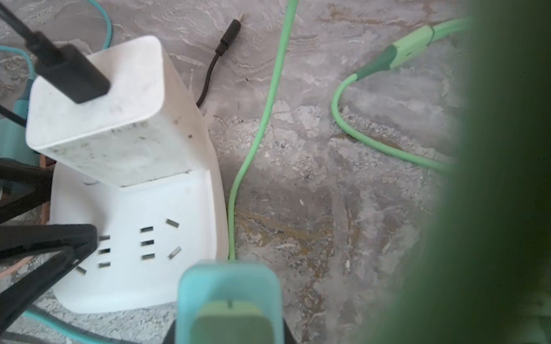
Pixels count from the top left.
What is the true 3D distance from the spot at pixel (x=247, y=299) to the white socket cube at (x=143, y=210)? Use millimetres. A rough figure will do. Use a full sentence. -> The direct distance between the spot at pixel (x=247, y=299) and the white socket cube at (x=143, y=210) works out to 91 millimeters.
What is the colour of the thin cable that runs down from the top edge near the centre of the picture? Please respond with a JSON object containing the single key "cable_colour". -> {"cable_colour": "green"}
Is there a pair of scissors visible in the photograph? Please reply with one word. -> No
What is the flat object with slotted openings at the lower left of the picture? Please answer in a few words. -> A white power strip
